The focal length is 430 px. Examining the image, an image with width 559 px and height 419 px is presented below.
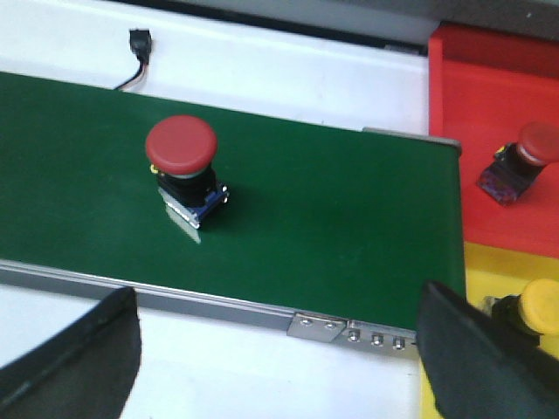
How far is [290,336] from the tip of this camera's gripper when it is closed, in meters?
0.220

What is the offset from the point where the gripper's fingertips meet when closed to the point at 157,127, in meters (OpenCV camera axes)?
(-0.066, -0.070, 0.113)

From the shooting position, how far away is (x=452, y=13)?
0.419m

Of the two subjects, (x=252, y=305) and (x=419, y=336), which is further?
(x=252, y=305)

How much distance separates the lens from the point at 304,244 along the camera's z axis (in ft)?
0.950

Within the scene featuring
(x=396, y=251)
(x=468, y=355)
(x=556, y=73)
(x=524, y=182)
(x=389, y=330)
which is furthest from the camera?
(x=556, y=73)

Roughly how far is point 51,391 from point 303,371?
0.875ft

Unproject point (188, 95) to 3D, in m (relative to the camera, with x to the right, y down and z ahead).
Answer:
(-0.087, -0.103, 0.425)

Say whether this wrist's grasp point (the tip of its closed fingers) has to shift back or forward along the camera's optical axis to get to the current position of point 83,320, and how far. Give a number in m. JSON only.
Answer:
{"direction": "back", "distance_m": 0.024}

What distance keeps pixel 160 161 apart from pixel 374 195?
0.159m

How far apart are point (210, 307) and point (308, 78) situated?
0.269m

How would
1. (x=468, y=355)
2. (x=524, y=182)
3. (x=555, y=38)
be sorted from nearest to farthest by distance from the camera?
(x=468, y=355), (x=524, y=182), (x=555, y=38)

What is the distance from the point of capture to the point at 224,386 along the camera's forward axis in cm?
30.6

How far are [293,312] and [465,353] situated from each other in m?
0.187

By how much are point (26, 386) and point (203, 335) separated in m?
0.264

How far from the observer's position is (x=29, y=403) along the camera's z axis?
65 millimetres

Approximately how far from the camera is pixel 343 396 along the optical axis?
12.13 inches

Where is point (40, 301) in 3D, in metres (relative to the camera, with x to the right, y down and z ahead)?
(-0.177, 0.076, 0.325)

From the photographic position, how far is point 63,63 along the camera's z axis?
43.5 cm

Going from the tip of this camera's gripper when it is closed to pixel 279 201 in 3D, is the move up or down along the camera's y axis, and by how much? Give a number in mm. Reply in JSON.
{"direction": "up", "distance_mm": 31}

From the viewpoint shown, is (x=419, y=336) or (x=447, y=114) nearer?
(x=419, y=336)

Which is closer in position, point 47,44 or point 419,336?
point 419,336

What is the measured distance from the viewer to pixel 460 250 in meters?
0.299

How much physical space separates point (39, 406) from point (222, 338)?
0.265 metres

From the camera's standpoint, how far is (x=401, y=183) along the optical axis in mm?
317

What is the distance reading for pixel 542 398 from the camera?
6.4cm

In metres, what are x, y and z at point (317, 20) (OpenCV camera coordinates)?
(0.044, -0.195, 0.471)
